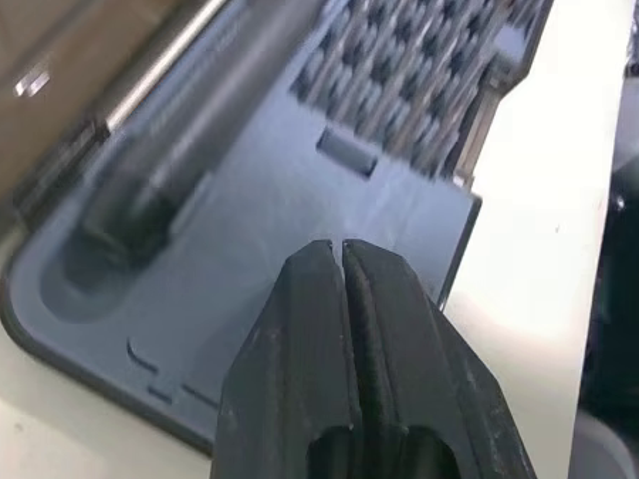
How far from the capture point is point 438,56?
150 mm

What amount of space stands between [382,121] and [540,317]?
2.66 inches

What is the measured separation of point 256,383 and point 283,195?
0.061 meters

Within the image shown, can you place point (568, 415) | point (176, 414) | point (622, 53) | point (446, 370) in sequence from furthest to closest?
point (622, 53)
point (568, 415)
point (176, 414)
point (446, 370)

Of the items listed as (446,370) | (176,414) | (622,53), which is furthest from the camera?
(622,53)

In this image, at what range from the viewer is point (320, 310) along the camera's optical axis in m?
0.071

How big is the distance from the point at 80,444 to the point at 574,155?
15.9 centimetres

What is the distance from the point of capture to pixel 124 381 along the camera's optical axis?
0.099 meters

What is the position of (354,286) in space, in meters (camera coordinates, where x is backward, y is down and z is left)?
(-0.077, 0.006, -0.005)

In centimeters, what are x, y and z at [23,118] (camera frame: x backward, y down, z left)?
(-11.0, -2.5, 6.1)

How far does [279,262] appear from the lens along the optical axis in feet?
0.368

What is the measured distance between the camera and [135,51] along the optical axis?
126 millimetres

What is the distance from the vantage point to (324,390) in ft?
0.199

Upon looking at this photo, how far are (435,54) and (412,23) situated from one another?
11 mm

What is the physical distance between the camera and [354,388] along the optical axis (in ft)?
0.203

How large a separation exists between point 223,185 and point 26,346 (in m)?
0.048

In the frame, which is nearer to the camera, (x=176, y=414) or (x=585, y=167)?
(x=176, y=414)

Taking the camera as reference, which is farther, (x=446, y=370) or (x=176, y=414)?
(x=176, y=414)

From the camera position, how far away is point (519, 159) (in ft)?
0.558

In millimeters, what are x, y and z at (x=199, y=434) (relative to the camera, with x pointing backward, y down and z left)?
(-100, 34, 21)

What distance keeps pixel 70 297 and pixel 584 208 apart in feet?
0.473

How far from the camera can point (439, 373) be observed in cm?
6.5

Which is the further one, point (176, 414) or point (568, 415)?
point (568, 415)
